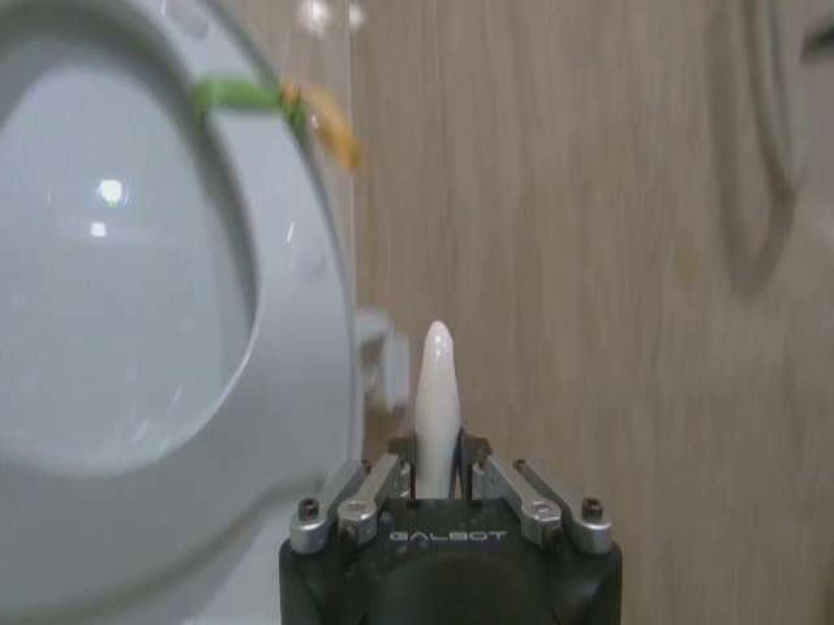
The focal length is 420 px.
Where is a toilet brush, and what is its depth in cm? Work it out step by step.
Position in the image: (435, 397)
Edge pixels: (415, 410), (459, 410)
Size in pixels = 459 - 415 = 44 px
True size: about 2.1 cm
Depth = focal length * true size / size in pixels = 420 * 2.1 / 44 = 20.0 cm
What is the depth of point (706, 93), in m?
0.46
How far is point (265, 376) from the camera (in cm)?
33.6
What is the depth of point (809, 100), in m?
0.39
